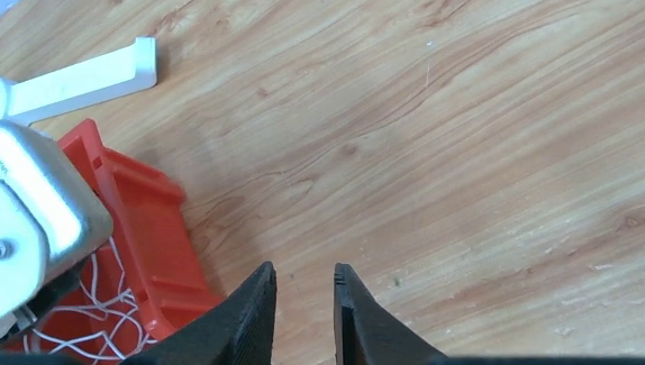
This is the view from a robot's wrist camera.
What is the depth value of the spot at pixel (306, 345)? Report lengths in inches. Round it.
11
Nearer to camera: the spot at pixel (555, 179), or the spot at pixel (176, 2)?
spot at pixel (555, 179)
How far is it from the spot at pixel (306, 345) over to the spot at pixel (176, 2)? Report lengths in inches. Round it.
12
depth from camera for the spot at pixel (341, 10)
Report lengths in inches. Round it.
13
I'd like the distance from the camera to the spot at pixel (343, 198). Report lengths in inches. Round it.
12
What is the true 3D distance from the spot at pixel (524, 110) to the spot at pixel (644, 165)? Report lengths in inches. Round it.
3
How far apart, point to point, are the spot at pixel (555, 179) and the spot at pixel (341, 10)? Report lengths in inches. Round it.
7
